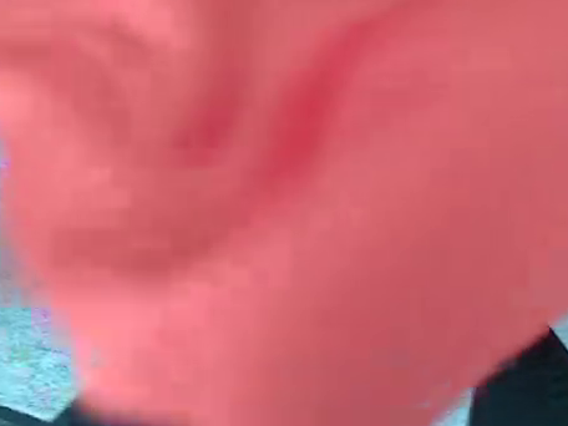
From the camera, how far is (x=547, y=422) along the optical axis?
3.28 inches

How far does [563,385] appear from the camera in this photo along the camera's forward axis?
0.092m

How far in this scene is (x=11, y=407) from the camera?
229mm

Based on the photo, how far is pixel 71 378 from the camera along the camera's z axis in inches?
8.37

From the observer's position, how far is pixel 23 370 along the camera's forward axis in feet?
0.690

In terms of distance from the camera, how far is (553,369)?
9.6cm

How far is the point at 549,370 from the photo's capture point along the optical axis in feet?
0.313
